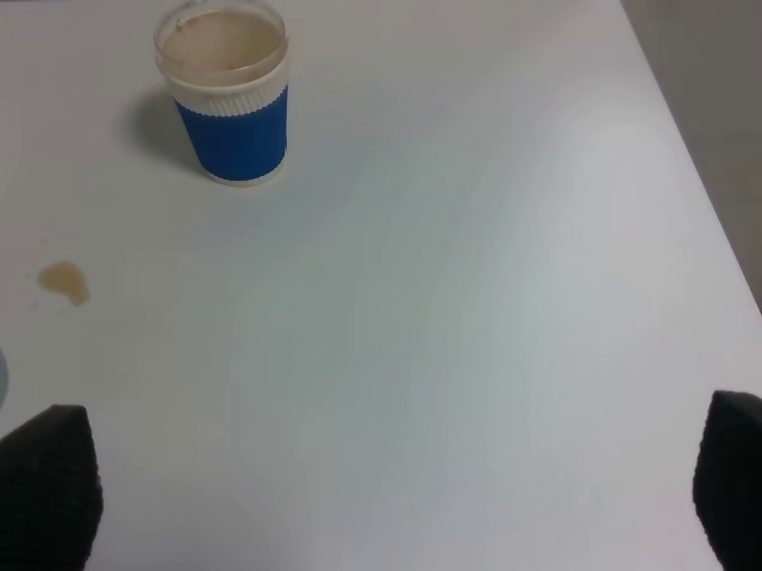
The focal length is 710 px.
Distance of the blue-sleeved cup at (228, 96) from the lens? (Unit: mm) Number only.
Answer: 397
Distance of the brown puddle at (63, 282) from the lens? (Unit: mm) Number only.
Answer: 410
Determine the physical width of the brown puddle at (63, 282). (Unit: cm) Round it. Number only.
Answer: 2
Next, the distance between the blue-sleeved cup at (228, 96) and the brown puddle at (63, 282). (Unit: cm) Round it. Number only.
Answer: 14
